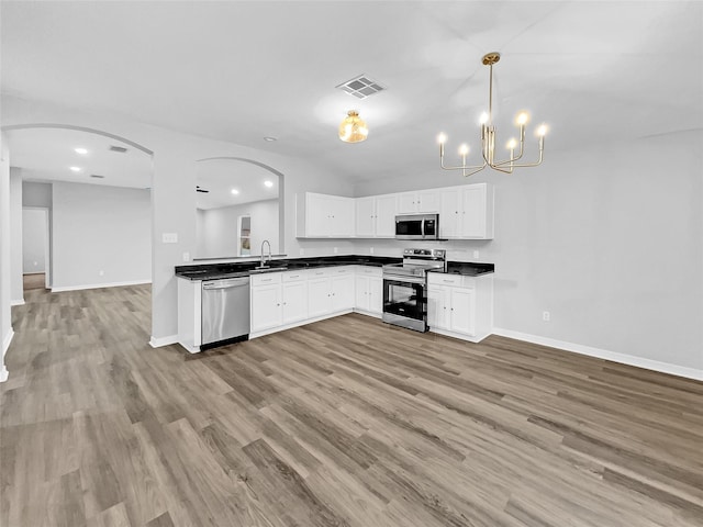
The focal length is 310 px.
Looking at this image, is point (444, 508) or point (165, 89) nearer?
point (444, 508)

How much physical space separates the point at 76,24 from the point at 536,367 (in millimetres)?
5026

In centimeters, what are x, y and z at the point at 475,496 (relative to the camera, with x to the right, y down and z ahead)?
(69, 131, 175)

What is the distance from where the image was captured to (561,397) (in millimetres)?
2842

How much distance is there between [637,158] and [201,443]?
5.18m

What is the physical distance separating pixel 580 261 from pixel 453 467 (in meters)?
3.32

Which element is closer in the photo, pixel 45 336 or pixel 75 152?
pixel 45 336

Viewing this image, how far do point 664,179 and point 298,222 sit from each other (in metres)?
4.91

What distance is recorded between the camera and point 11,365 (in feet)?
11.2

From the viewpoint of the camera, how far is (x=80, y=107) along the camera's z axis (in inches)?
132

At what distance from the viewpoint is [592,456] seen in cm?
208

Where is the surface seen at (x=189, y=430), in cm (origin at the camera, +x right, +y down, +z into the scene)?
(-120, 124, 231)

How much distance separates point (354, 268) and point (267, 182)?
325 centimetres

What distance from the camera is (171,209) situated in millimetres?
4125

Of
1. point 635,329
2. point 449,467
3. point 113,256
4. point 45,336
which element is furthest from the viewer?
point 113,256

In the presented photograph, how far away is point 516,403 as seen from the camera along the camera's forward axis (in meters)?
2.74

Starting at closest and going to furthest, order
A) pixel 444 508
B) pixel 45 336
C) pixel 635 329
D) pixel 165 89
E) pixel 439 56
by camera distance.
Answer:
pixel 444 508, pixel 439 56, pixel 165 89, pixel 635 329, pixel 45 336

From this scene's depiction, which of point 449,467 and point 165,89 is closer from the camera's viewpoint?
point 449,467

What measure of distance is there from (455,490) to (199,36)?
11.1 feet

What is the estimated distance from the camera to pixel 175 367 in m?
3.44

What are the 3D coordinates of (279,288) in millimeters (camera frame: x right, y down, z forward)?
(-1085, 373, 4703)

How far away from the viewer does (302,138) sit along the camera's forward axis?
4.43 m

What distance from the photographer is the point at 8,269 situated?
4016mm
